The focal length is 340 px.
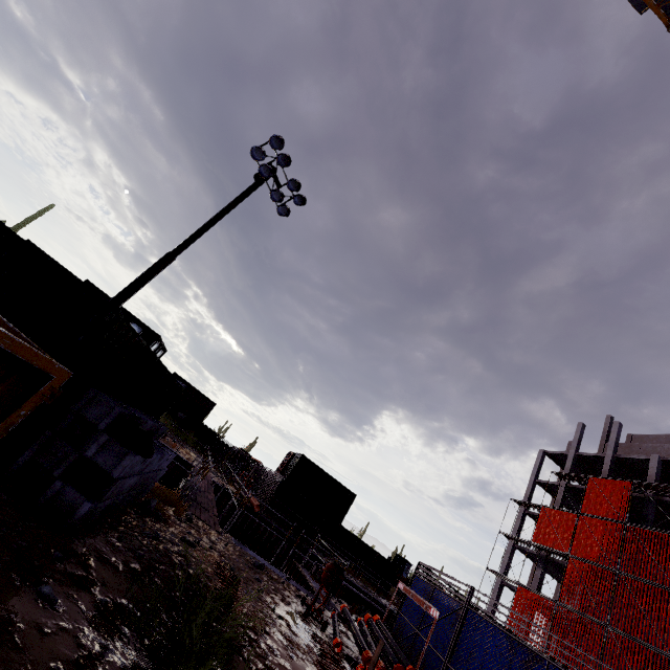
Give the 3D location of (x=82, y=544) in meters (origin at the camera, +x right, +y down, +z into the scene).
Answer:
(-3.42, 2.84, 4.53)

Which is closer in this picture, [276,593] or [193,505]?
[276,593]

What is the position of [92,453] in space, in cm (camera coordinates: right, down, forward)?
(-356, 174, 492)

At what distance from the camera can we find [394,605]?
2633cm

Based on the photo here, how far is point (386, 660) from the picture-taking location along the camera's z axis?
7797mm

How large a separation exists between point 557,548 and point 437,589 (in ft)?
104

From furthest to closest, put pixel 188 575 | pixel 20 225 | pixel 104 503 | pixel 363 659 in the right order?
pixel 20 225 > pixel 363 659 > pixel 188 575 > pixel 104 503

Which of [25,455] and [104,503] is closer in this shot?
[25,455]

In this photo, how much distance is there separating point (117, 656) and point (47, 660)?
0.83 metres

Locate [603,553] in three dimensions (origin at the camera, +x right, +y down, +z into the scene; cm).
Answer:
(2277, 1851, 2841)

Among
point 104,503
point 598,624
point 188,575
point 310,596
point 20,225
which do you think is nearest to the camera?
point 104,503

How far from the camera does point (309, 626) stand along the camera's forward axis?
781 centimetres

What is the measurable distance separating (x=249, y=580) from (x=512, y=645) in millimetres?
5599

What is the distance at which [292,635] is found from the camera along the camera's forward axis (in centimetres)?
657

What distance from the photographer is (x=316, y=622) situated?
852 centimetres

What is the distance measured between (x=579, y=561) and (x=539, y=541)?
13.4 ft

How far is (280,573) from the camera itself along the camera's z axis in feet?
35.0

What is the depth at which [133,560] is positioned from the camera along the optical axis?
5.07m

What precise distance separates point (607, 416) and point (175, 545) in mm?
53400

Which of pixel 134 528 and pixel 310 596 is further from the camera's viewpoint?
pixel 310 596

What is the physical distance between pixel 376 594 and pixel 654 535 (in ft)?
76.5

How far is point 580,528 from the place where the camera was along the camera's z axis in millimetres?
31141

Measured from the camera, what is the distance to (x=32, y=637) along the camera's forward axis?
2.85m
